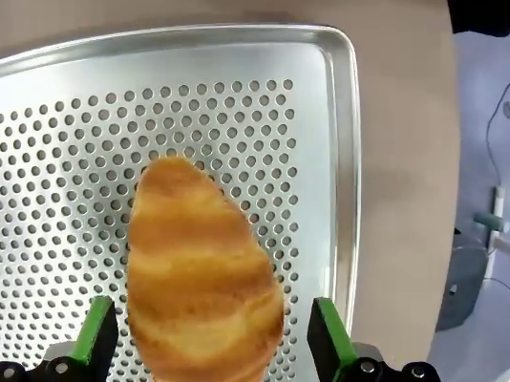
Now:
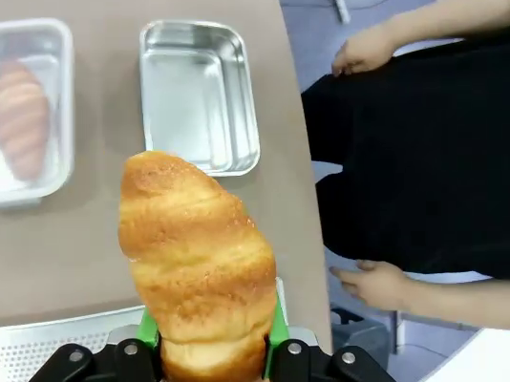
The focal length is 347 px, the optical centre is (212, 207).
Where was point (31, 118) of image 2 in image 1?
out of view
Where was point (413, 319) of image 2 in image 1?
[503, 248]
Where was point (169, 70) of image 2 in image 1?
out of view
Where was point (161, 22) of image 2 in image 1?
out of view
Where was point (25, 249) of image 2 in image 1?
out of view
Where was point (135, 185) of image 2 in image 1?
moved
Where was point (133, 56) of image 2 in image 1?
out of view
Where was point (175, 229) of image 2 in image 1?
moved
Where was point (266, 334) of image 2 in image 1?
on the gripper
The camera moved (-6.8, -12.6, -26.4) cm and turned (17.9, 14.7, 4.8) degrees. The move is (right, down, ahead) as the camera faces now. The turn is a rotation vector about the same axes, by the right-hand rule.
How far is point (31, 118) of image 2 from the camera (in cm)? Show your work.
In image 1: out of view, so can't triangulate
Depth: about 31.3 cm
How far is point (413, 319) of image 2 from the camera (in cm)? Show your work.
In image 1: (503, 248)
Lens distortion: too large to triangulate
Depth: about 165.2 cm
